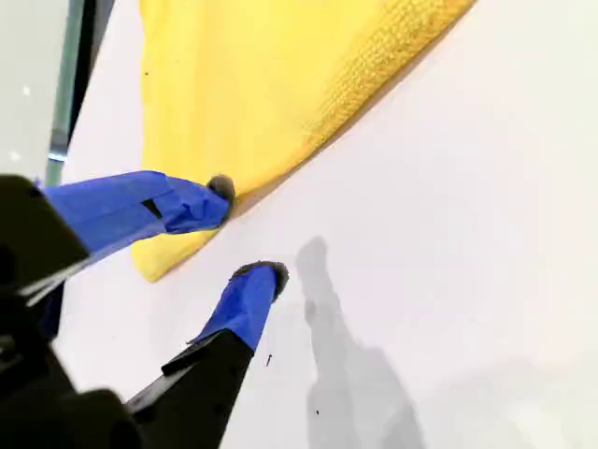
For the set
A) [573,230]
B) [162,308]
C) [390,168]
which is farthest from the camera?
[162,308]

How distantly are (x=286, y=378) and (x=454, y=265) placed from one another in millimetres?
83

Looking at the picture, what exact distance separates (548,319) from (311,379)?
0.278ft

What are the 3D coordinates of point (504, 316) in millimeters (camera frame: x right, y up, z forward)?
(50, -23, 106)

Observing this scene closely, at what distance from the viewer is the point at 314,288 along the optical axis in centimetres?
15.9

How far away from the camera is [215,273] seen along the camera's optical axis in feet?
0.71

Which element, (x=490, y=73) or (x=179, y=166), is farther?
(x=179, y=166)

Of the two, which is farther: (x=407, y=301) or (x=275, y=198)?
(x=275, y=198)

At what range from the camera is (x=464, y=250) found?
0.381 feet

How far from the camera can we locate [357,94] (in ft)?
0.49

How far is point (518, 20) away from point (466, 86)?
0.02m

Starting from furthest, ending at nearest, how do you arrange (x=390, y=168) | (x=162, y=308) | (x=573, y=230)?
1. (x=162, y=308)
2. (x=390, y=168)
3. (x=573, y=230)

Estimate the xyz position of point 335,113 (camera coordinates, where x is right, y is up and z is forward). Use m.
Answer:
(0.012, 0.041, 0.156)

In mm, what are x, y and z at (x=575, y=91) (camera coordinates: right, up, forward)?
(64, 31, 99)

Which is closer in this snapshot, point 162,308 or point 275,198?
point 275,198

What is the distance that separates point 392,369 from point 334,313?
0.03 meters

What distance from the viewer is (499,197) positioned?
11.1cm

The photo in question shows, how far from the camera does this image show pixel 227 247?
20.9 cm

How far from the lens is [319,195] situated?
0.535ft

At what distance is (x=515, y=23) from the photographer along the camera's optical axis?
11.1cm

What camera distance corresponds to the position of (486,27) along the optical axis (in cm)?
11.8

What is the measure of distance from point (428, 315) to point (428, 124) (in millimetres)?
57
